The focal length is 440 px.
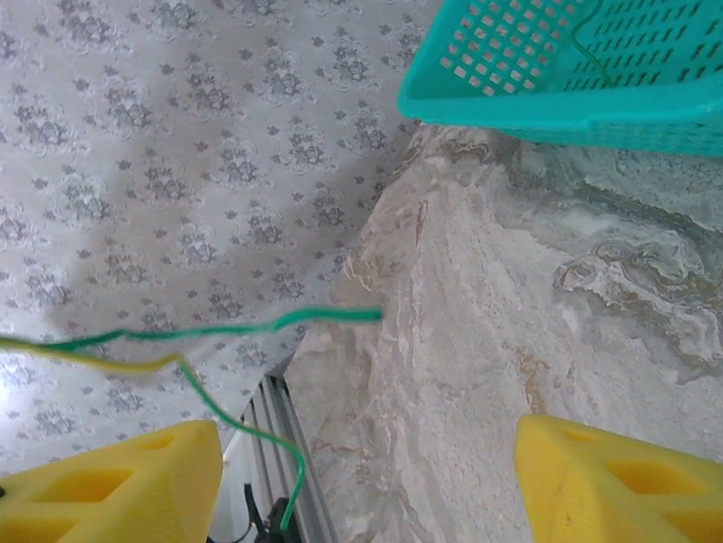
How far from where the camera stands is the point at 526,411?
0.26m

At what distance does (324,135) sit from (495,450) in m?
0.42

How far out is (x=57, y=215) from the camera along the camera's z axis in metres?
0.49

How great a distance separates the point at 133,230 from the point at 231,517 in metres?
0.39

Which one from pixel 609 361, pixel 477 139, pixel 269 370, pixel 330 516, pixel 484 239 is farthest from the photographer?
pixel 269 370

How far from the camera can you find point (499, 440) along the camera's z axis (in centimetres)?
27.1

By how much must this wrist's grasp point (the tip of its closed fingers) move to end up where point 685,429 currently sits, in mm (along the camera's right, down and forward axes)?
(142, 35, 101)

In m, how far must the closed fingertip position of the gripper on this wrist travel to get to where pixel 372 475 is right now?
0.29

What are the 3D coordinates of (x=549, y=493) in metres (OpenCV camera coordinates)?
(0.034, 0.040, 0.079)

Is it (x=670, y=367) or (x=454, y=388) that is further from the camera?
(x=454, y=388)

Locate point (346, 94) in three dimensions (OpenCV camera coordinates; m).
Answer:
(-0.021, -0.222, 0.551)

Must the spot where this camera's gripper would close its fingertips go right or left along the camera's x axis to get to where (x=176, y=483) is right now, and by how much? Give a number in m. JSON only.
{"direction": "left", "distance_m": 0.033}

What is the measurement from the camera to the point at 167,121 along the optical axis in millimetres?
494

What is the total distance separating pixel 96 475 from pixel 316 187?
52.6cm

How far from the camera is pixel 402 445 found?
343 mm

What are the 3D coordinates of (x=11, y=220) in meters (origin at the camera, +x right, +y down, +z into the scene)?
(-0.382, -0.057, 0.475)

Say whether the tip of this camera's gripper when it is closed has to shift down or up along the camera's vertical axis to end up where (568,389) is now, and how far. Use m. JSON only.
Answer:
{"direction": "down", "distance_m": 0.031}

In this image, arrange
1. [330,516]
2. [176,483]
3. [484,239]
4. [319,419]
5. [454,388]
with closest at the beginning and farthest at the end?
[176,483], [454,388], [484,239], [330,516], [319,419]

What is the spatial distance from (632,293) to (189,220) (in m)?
0.47

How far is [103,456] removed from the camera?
2.94 inches

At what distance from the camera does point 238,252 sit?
57.2 centimetres

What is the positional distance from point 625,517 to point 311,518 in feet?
1.34

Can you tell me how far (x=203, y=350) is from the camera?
601 mm

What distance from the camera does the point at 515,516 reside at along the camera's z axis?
24.4cm

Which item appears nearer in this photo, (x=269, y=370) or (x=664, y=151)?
(x=664, y=151)

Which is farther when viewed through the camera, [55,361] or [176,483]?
[55,361]

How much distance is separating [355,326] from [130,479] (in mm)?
408
